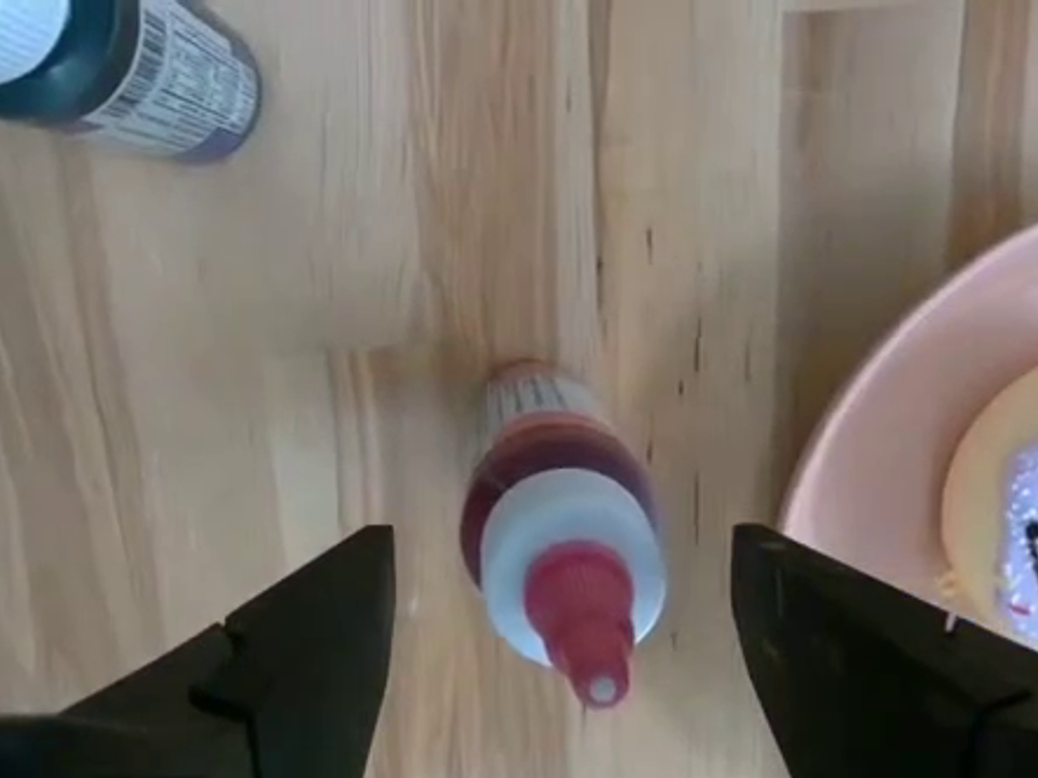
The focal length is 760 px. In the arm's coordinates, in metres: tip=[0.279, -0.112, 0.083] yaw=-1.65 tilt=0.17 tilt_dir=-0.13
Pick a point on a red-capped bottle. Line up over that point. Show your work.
Red-capped bottle: at (558, 528)
Spot straight below the gripper: (572, 552)
Offset right in the image: about -0.002 m
Offset up in the image: about 0.005 m
Image right, in the arm's axes = (cos(yaw), sin(yaw)) = (cos(-1.65), sin(-1.65)) = (-0.079, -0.997)
Image up, in the arm's axes = (-sin(yaw), cos(yaw)) = (0.997, -0.079)
Move = offset right * image right + offset up * image up = -0.002 * (-0.079, -0.997) + 0.005 * (0.997, -0.079) = (0.005, 0.002) m
New position = tip + move = (0.279, -0.112) + (0.005, 0.002) = (0.284, -0.110) m
Length of the move = sqrt(0.005^2 + 0.002^2) = 0.005 m
Lined up to begin with (within 0.02 m)? 0.005 < 0.02, so yes
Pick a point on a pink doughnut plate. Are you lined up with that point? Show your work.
Pink doughnut plate: at (910, 422)
Spot straight below the gripper: (572, 552)
Offset right in the image: about 0.092 m
Offset up in the image: about 0.004 m
Image right, in the arm's axes = (cos(yaw), sin(yaw)) = (cos(-1.65), sin(-1.65)) = (-0.079, -0.997)
Image up, in the arm's axes = (-sin(yaw), cos(yaw)) = (0.997, -0.079)
Move = offset right * image right + offset up * image up = 0.092 * (-0.079, -0.997) + 0.004 * (0.997, -0.079) = (-0.003, -0.092) m
New position = tip + move = (0.279, -0.112) + (-0.003, -0.092) = (0.276, -0.204) m
Length of the move = sqrt((-0.003)^2 + (-0.092)^2) = 0.092 m
Lined up (within 0.02 m)? 0.092 >= 0.02, so no
